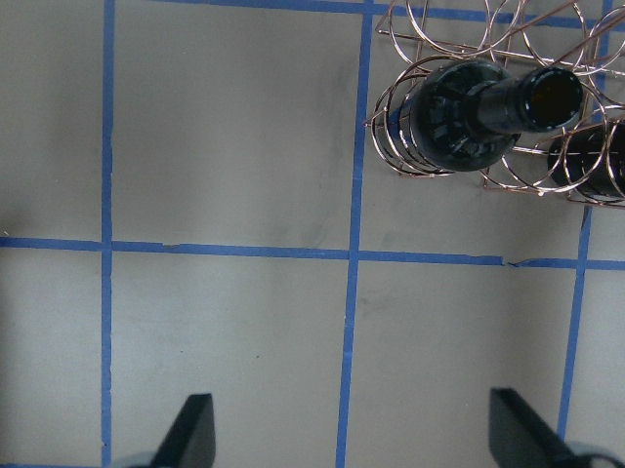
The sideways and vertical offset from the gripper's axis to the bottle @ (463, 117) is 7.5 cm right and 11.7 cm up.
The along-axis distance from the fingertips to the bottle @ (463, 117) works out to 11.5 cm.
